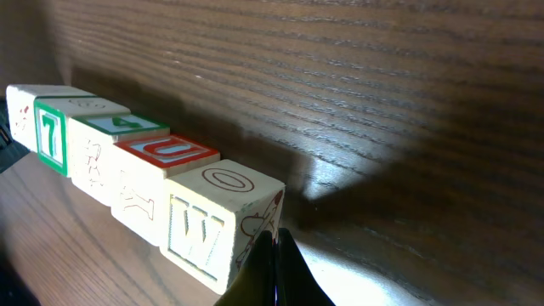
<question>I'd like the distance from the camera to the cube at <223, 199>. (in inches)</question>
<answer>Maybe 3.0 inches.</answer>
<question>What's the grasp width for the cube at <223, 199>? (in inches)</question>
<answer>I'd say 1.3 inches.</answer>
